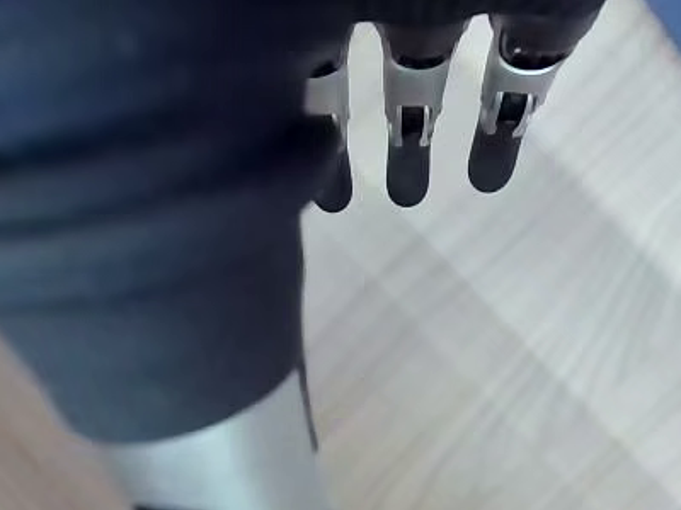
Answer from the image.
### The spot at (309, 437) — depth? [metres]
0.062

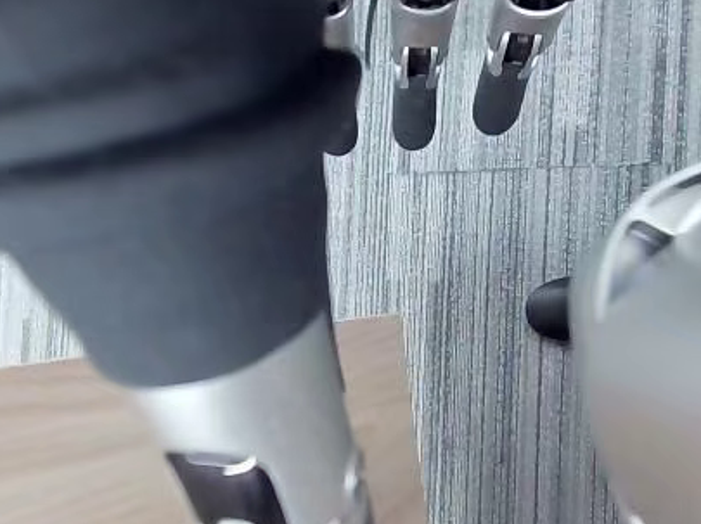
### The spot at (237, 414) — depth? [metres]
0.062

